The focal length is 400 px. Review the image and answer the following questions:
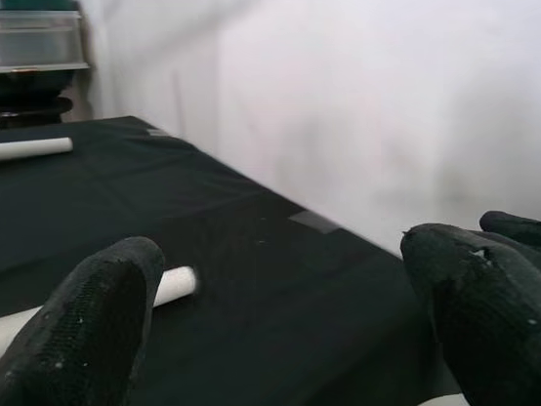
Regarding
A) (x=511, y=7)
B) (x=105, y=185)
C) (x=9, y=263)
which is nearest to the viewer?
(x=511, y=7)

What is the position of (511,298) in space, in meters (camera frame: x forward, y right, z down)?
(0.067, 0.039, 0.016)

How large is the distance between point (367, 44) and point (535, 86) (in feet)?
0.588

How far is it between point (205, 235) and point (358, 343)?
239 mm

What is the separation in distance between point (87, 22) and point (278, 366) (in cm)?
118.8

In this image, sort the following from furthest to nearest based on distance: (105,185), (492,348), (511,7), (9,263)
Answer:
(105,185), (9,263), (511,7), (492,348)

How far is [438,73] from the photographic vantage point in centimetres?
40.0

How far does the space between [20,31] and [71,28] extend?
0.132m

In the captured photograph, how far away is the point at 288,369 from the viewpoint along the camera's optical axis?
33.8 centimetres

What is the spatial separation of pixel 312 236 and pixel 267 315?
0.523ft

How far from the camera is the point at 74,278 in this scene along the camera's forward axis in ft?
0.241

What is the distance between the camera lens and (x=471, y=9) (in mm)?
362

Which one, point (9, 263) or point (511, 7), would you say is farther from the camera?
point (9, 263)

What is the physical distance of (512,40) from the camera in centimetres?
34.3

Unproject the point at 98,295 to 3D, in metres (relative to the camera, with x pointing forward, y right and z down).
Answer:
(0.070, -0.030, 0.016)

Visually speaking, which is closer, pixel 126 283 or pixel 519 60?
pixel 126 283

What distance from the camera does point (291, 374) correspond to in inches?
13.14

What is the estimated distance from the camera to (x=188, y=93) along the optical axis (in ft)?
2.665

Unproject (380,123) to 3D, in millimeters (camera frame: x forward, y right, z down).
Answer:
(466, 127, -92)

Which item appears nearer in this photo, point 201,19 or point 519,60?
point 519,60

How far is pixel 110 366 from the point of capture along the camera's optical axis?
0.069m

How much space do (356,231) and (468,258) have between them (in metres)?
0.469

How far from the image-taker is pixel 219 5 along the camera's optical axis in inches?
26.19
